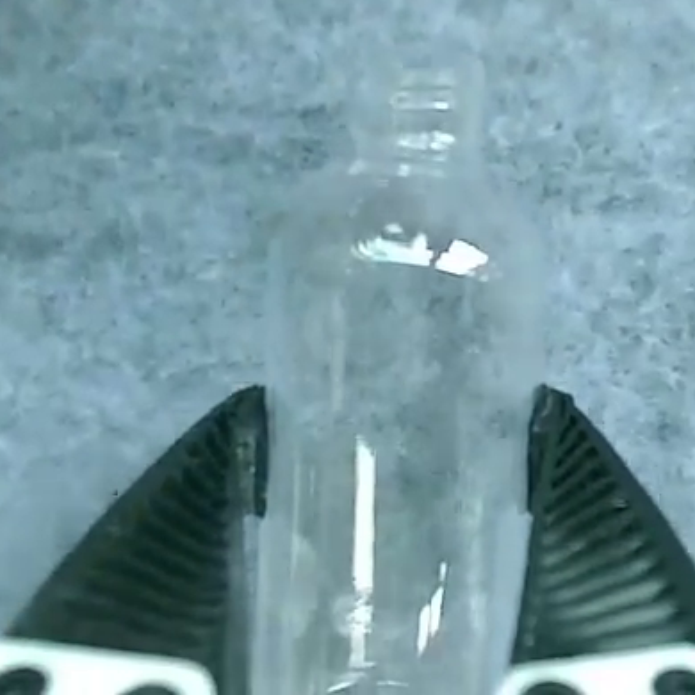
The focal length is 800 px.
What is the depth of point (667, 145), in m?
0.138
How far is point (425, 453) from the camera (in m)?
0.129
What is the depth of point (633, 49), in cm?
13.6
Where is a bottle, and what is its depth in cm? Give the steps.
Pixel: (405, 275)
Edges: (268, 372), (538, 384)
Apparent size = √((538 − 268)² + (384 − 372)²) = 270 px
Physical size ≈ 4.4 cm
Distance from the camera = focal length × physical size ÷ apparent size = 800 × 4.4 ÷ 270 = 13.0 cm
